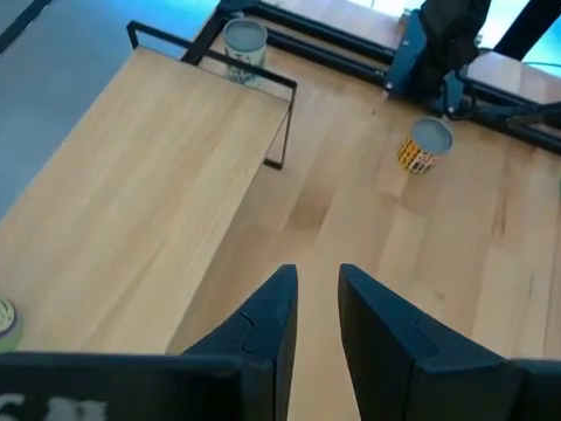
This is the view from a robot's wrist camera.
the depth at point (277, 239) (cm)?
It's roughly 52.1 centimeters from the lens.
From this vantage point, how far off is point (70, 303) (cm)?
It's 32.3 centimeters away.
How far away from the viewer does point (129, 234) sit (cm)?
35.3 centimeters, roughly.
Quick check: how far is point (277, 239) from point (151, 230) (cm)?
Around 20.4 centimeters, point to point.
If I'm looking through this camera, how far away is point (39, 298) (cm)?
Approximately 32.1 centimeters.
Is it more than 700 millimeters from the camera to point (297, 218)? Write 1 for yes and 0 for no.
0
